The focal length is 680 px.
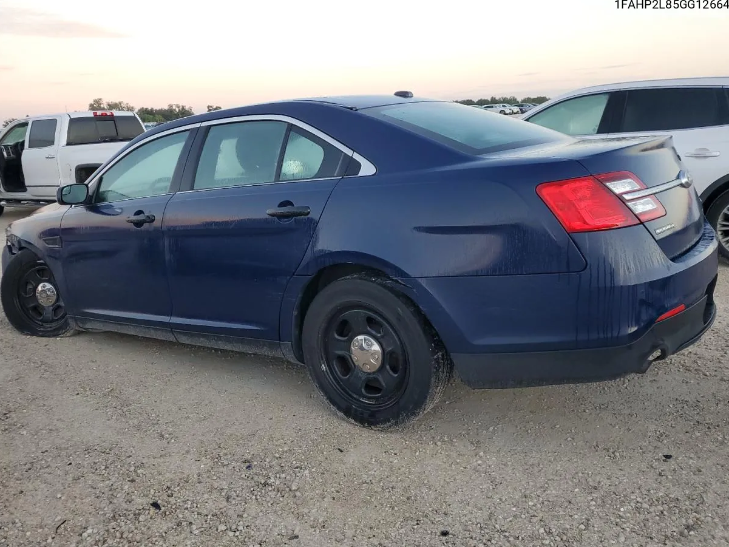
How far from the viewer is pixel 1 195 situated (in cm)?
1219

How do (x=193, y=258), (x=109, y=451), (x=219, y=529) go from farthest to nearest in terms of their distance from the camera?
(x=193, y=258), (x=109, y=451), (x=219, y=529)

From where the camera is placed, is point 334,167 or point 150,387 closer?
point 334,167

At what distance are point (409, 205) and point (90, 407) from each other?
7.23 feet

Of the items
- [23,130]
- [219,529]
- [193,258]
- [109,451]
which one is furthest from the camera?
[23,130]

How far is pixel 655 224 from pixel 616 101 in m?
4.50

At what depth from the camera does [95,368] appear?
444cm

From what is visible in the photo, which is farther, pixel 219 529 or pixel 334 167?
pixel 334 167

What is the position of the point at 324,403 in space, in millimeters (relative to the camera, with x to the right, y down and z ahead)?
(-218, 707, 3671)

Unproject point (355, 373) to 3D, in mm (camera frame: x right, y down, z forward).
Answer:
(-45, 496, 3343)

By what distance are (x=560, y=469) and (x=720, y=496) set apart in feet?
1.99

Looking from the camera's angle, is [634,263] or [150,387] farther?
[150,387]

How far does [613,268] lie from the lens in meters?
2.65

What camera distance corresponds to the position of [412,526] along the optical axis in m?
2.56

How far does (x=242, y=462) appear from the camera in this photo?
10.1 feet

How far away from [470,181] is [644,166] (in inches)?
30.8

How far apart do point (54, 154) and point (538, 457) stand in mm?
10554

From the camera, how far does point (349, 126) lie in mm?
3326

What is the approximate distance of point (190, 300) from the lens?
13.0ft

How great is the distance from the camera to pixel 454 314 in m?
2.91

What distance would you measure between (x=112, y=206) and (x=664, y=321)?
3350mm

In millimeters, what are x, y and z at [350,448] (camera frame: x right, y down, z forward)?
(-66, 826, 3186)

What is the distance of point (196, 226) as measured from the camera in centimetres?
382
